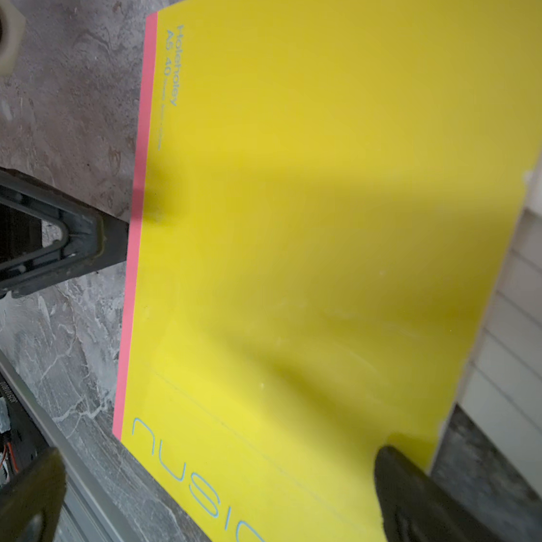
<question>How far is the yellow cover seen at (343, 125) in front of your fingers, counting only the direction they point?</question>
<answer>Roughly 4.8 centimeters.</answer>
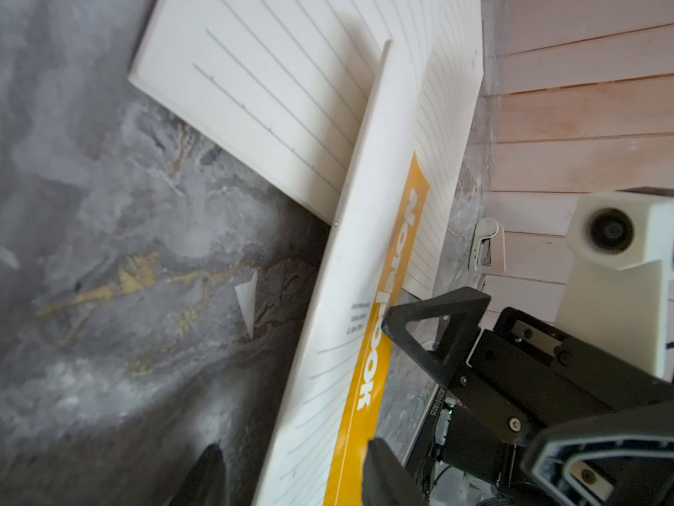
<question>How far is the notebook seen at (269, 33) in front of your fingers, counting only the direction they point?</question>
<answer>Roughly 4.2 centimeters.</answer>
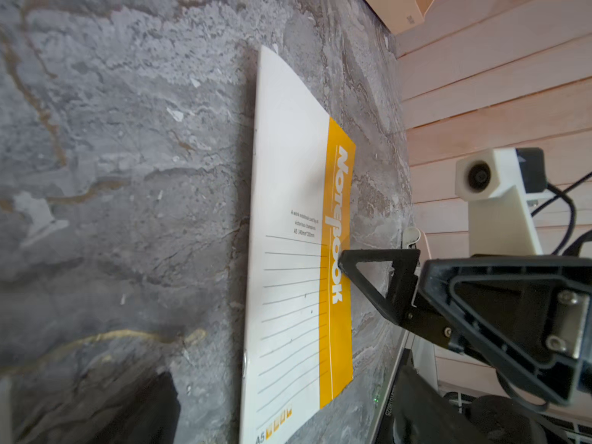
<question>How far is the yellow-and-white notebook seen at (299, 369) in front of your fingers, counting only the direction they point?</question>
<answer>Roughly 4.8 centimeters.</answer>
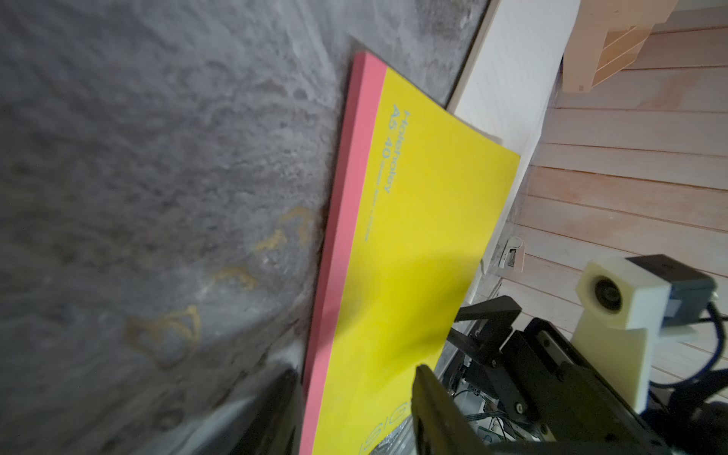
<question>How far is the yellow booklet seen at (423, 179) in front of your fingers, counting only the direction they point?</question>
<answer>Roughly 4.9 centimeters.</answer>
